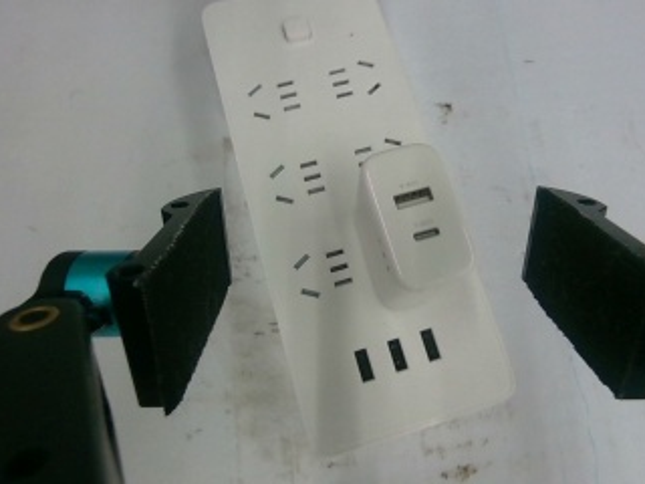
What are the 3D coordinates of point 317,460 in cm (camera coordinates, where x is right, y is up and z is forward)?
(-0.2, -9.6, 19.1)

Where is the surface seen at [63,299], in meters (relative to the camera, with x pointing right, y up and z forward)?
(-0.043, -0.010, 0.075)

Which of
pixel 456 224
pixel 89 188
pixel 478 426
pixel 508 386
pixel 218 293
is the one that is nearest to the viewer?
pixel 218 293

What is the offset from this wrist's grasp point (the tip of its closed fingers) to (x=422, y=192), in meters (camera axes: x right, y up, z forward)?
(0.018, 0.022, 0.027)

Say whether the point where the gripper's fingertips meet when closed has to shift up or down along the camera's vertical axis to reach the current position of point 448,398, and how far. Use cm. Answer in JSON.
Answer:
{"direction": "down", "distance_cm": 5.5}

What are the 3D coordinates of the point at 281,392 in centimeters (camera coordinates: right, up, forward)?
(-1.8, -6.8, 19.9)

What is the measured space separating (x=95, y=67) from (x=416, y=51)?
0.176 metres

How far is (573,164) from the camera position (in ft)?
0.741

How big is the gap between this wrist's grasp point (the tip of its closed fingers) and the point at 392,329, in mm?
72

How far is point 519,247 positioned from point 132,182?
0.197 meters

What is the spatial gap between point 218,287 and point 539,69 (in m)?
0.224

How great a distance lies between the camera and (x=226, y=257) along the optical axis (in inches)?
4.91

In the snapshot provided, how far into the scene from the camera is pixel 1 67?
0.242 metres

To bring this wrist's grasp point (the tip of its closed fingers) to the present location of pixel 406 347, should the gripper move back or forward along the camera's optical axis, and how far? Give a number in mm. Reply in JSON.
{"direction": "forward", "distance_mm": 63}

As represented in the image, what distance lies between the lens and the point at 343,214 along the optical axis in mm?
189

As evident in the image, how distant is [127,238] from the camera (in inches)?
8.57

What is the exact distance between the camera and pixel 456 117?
0.233m

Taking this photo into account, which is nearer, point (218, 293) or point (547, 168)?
point (218, 293)

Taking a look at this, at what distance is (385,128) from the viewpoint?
19.9 centimetres

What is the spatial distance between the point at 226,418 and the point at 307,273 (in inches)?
2.99

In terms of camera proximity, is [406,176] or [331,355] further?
[331,355]

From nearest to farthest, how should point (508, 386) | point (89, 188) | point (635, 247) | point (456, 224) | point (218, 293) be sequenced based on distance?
point (635, 247), point (218, 293), point (456, 224), point (508, 386), point (89, 188)

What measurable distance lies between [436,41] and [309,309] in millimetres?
171

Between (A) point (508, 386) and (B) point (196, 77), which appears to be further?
(B) point (196, 77)

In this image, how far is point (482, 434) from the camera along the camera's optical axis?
0.633 feet

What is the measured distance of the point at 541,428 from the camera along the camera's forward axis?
0.193m

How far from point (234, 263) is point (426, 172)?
0.110 m
